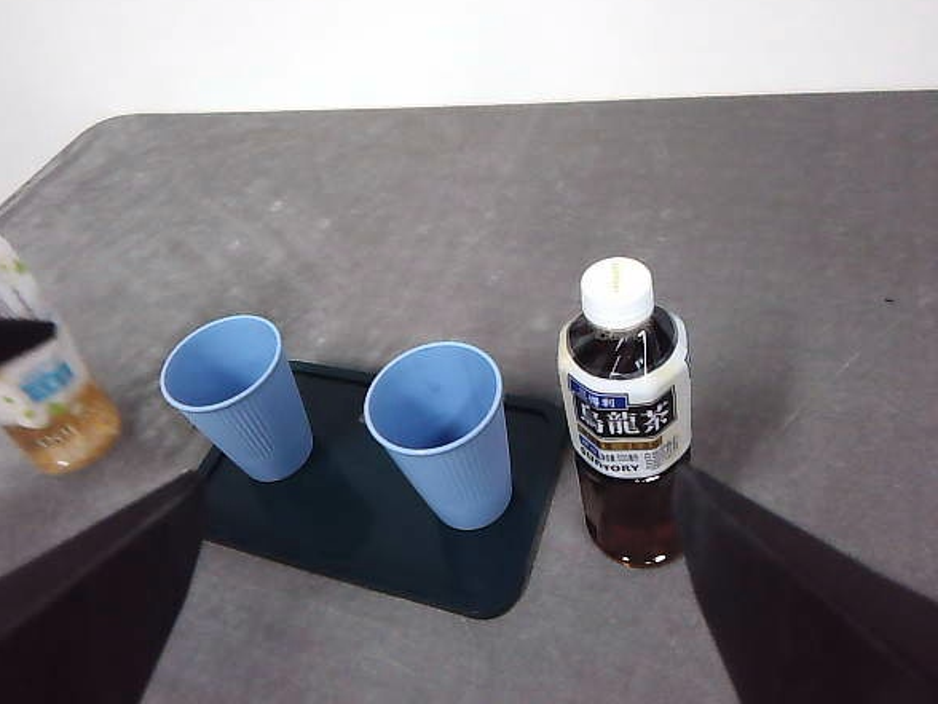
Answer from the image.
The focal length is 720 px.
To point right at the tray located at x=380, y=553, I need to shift 1.6 inches to the left and 9.5 inches down.
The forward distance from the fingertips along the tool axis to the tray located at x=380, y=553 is 11.1 inches.
